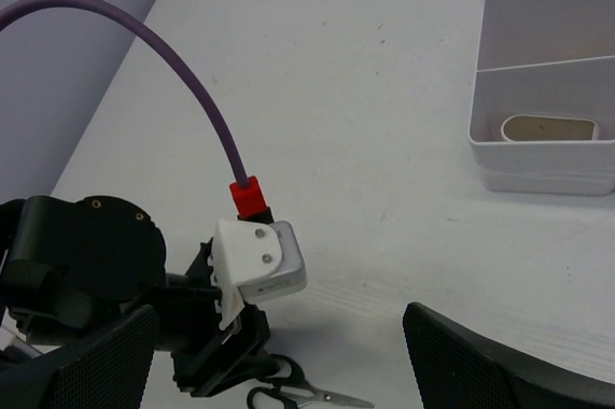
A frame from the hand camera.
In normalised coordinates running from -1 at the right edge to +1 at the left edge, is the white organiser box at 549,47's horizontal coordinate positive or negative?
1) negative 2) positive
1
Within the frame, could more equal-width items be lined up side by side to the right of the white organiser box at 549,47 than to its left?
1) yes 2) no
2
